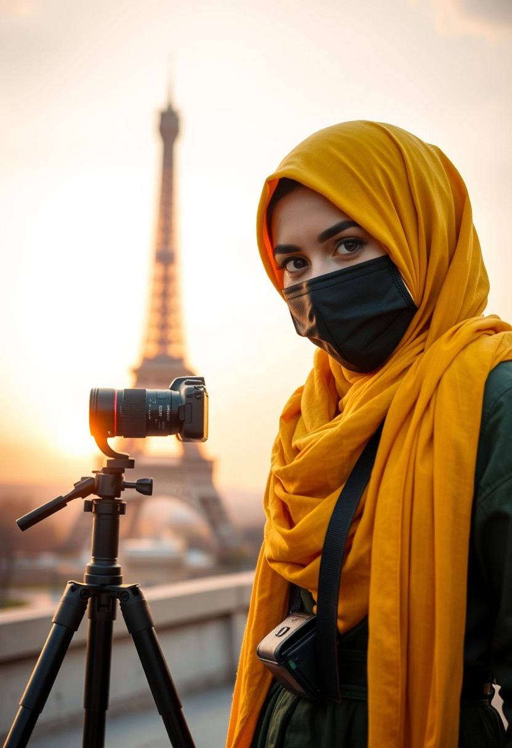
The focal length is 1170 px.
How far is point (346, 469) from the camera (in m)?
1.527
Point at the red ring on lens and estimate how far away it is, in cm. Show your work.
Position in the image: (115, 412)
Opposite edges: (115, 390), (115, 435)
Size in pixels = 435 - 390 = 45 px
True size ≈ 7.3 cm
Depth = focal length · true size / size in pixels = 1170 · 7.3 / 45 = 189.8 cm
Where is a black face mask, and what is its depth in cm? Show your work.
Position in the image: (353, 312)
Opposite edges: (290, 312), (416, 311)
Size in pixels = √((416 - 290)² + (312 - 311)²) = 126 px
True size ≈ 16.7 cm
Depth = focal length · true size / size in pixels = 1170 · 16.7 / 126 = 155.1 cm
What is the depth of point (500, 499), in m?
1.373
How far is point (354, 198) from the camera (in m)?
1.529
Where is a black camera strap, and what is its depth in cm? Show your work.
Position in the image: (334, 568)
Opposite edges: (322, 693), (381, 424)
Size in pixels = √((381 - 322)² + (693 - 424)²) = 275 px
True size ≈ 35.0 cm
Depth = focal length · true size / size in pixels = 1170 · 35.0 / 275 = 148.9 cm
